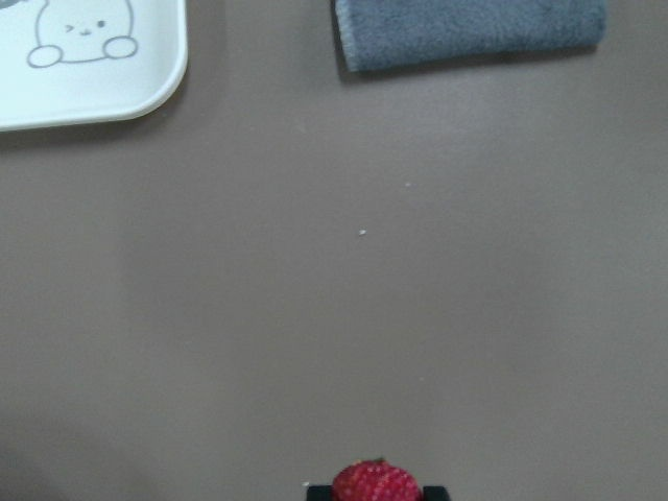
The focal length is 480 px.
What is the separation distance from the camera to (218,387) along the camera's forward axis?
0.735ft

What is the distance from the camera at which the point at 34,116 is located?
0.785 feet

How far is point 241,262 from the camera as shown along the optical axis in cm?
22.9

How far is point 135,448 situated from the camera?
8.84 inches

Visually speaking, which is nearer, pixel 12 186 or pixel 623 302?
pixel 623 302

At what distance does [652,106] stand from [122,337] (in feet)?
0.892

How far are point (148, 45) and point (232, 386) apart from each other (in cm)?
17.4

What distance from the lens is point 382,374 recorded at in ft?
0.718

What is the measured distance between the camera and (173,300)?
230mm

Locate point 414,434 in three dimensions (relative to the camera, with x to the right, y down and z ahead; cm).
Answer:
(3.6, 8.3, 21.5)

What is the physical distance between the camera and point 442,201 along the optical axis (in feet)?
0.738

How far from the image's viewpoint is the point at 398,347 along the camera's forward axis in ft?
0.720

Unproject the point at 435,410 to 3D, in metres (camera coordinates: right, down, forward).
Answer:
(0.045, 0.072, 0.215)

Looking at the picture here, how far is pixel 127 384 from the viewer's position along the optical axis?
0.748ft

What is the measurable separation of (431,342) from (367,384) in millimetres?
35

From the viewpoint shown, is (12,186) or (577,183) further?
(12,186)

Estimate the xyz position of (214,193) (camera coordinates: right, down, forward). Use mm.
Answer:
(-58, -27, 234)

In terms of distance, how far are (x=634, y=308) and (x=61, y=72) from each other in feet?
0.978

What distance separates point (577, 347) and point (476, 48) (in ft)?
0.471

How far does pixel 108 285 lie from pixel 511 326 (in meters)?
0.191

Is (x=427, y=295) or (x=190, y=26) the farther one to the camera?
(x=190, y=26)
